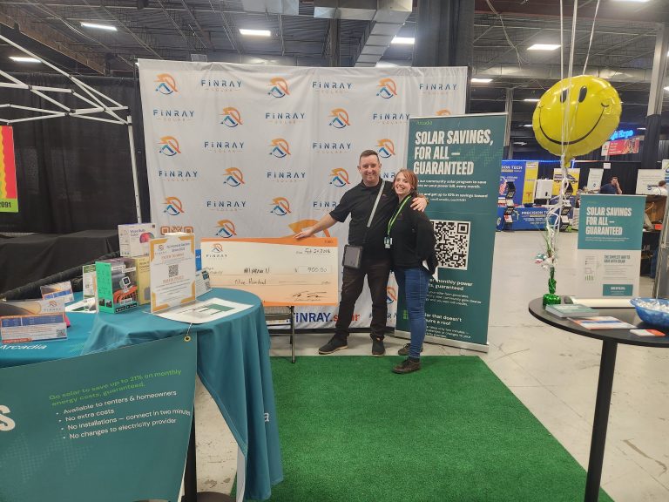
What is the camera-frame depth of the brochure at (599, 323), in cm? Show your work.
Opposite edges: (571, 319), (635, 326)
Physical span parallel to the image plane ≈ 24.2 cm
Apparent span = sqrt((635 - 571)^2 + (326 - 319)^2) = 64 px
Focal length ≈ 430 px
Distance from the camera = focal length * physical span / apparent span = 430 * 24.2 / 64 = 162.6 cm
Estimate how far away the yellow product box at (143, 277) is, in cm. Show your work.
Opposite edges: (141, 256), (145, 304)
Physical span parallel to the image plane ≈ 19.4 cm
Apparent span = sqrt((145 - 141)^2 + (304 - 256)^2) = 48 px
Distance from the camera = focal length * physical span / apparent span = 430 * 19.4 / 48 = 173.8 cm
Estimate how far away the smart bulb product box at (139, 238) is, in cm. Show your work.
Opposite edges: (117, 236), (155, 236)
Physical span parallel to the image plane ≈ 18.4 cm
Apparent span = 155 - 117 = 38 px
Distance from the camera = focal length * physical span / apparent span = 430 * 18.4 / 38 = 208.2 cm
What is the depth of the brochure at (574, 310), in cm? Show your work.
Opposite edges: (546, 310), (597, 310)
Physical span parallel to the image plane ≈ 20.1 cm
Apparent span = 597 - 546 = 51 px
Distance from the camera = focal length * physical span / apparent span = 430 * 20.1 / 51 = 169.5 cm
